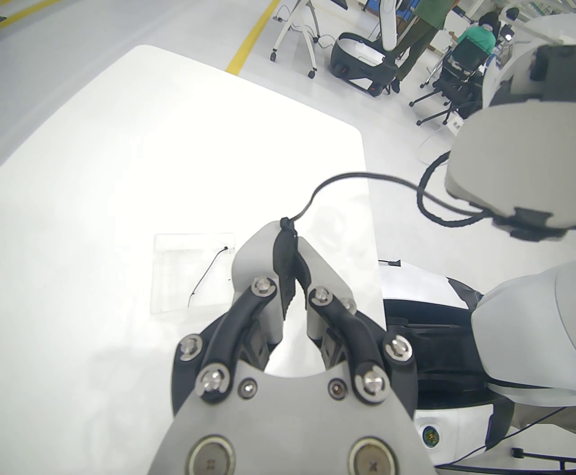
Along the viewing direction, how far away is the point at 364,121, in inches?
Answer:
~77.4 in
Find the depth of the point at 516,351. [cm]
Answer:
~32.8 cm
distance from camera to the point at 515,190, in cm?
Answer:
~6.3 cm
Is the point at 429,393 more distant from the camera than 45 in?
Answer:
no
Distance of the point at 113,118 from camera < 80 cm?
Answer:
yes
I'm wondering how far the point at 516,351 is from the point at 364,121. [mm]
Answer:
~2091 mm
